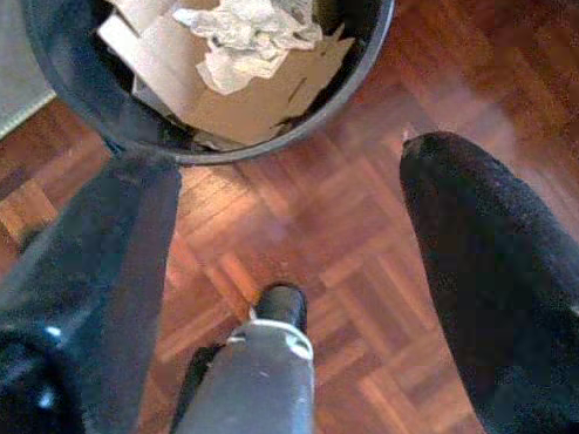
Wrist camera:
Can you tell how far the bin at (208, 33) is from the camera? 47.8 cm
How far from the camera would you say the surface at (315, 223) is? 64.5 cm
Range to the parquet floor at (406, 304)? 63.8 cm
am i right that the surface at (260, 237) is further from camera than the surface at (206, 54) yes
